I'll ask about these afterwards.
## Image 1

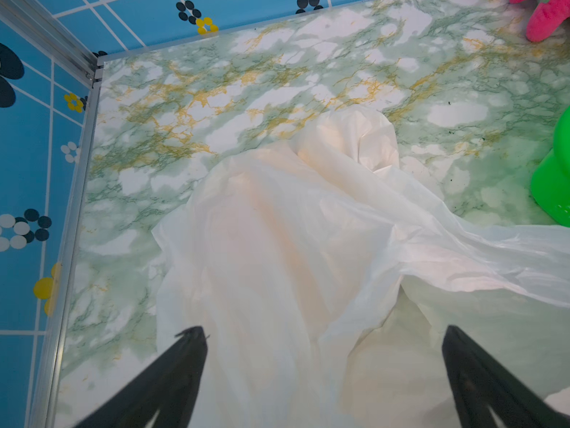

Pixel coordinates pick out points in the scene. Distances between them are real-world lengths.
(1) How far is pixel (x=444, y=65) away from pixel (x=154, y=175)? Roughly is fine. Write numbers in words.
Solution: Forty-six centimetres.
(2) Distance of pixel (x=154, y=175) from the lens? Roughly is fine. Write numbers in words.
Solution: Thirty-eight centimetres.
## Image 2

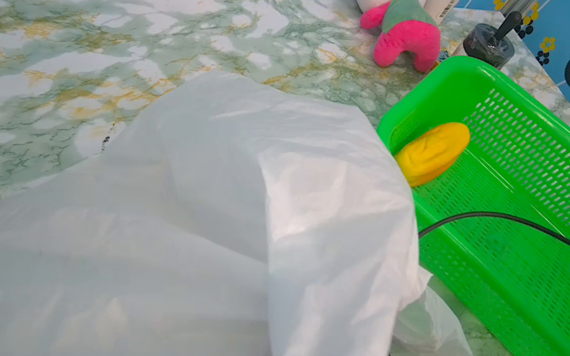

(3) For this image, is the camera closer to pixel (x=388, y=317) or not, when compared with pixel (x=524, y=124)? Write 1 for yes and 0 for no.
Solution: 1
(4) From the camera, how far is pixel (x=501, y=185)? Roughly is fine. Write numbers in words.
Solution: Forty-seven centimetres.
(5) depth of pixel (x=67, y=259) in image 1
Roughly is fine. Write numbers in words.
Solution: Thirty-nine centimetres.
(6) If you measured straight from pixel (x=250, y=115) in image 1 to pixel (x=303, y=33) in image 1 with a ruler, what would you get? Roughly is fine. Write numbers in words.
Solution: Seventeen centimetres.
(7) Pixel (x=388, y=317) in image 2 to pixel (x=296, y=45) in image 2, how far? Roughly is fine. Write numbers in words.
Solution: Forty-six centimetres.
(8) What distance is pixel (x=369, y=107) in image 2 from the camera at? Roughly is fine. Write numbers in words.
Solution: Forty-seven centimetres.
